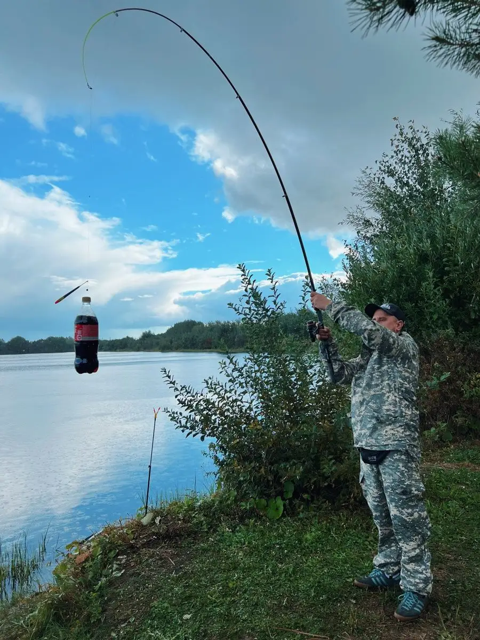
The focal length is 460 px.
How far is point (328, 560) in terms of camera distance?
3.92m

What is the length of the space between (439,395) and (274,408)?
4.59 m

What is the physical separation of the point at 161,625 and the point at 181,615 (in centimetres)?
15

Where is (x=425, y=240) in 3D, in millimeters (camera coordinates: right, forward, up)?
(3496, 8703, 1490)

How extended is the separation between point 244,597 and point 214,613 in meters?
0.27

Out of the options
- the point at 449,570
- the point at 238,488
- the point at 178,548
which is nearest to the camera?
the point at 449,570

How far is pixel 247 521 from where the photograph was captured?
4.82 m

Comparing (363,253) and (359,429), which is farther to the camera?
(363,253)

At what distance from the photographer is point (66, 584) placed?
3768 mm

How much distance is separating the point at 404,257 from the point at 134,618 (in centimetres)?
744

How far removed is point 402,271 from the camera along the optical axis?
8961 mm

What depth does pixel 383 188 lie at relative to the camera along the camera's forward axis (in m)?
12.3

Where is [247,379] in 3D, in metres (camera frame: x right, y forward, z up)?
(0.08, 5.38, -0.69)

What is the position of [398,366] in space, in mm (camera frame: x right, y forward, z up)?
(1041, 3035, -306)

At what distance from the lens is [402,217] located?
1124 cm

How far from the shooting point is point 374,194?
12570 millimetres

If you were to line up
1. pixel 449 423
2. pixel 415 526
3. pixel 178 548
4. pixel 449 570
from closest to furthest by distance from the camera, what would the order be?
pixel 415 526
pixel 449 570
pixel 178 548
pixel 449 423

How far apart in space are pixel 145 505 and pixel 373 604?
3.36 metres

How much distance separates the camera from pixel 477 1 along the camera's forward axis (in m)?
2.34

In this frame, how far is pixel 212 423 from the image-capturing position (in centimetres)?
529

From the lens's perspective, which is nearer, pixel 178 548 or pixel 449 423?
pixel 178 548

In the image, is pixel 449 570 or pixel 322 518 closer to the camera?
pixel 449 570

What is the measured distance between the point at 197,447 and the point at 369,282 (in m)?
5.18
